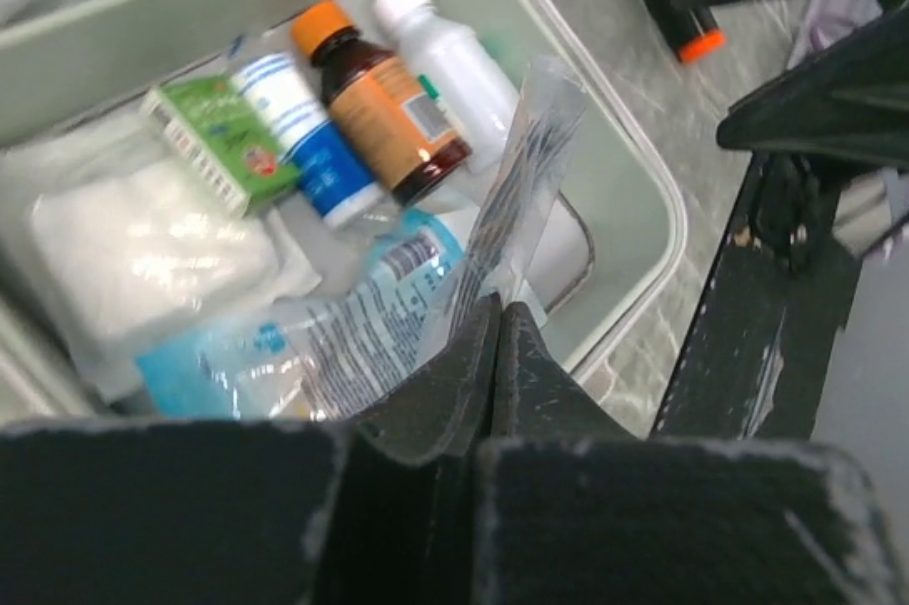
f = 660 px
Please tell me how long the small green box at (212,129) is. It's 6.1 centimetres long.
